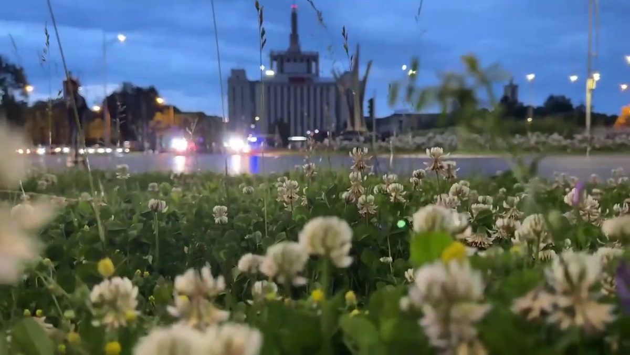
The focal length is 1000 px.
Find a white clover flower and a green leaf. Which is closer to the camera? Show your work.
White clover flower: at (448, 302), depth ≈ 23.5 cm
Green leaf: at (428, 247), depth ≈ 29.2 cm
Comparison: 23.5 < 29.2
Closer to the camera: white clover flower
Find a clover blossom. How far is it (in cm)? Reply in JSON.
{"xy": [570, 294], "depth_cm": 25.0}
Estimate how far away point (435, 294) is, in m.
0.234
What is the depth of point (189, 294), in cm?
29.8
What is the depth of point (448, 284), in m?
0.234
